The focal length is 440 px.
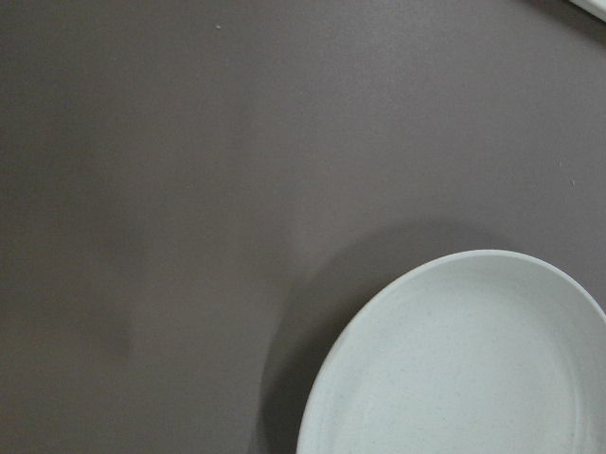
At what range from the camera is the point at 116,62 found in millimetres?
201

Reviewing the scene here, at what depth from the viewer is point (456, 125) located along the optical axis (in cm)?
25.4

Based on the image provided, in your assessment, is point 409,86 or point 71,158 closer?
point 71,158

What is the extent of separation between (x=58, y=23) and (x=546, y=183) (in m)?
0.278

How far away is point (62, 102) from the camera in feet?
0.638

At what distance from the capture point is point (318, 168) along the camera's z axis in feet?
0.750

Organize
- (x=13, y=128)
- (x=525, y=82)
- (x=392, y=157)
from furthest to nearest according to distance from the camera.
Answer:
1. (x=525, y=82)
2. (x=392, y=157)
3. (x=13, y=128)

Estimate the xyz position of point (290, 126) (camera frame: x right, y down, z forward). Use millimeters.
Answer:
(-7, -53, 225)

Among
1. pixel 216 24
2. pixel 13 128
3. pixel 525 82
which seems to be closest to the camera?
pixel 13 128

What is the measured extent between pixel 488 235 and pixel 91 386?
0.222m

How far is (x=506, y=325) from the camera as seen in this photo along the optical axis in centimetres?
25.6

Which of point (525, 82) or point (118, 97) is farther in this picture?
point (525, 82)

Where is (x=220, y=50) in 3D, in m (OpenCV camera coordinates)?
(-0.041, -0.088, 0.215)

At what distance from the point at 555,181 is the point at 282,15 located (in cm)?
19.2

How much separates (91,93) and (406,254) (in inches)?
6.92

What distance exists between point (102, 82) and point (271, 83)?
78 mm

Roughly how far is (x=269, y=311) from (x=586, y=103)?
24.3 cm

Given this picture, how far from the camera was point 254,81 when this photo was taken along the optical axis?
220 millimetres

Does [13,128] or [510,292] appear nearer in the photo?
[13,128]

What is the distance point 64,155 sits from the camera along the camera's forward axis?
194 millimetres

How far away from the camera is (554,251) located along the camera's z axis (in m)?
0.273

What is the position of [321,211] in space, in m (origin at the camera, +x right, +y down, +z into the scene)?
(0.009, -0.009, 0.229)

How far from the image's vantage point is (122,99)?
7.94 inches
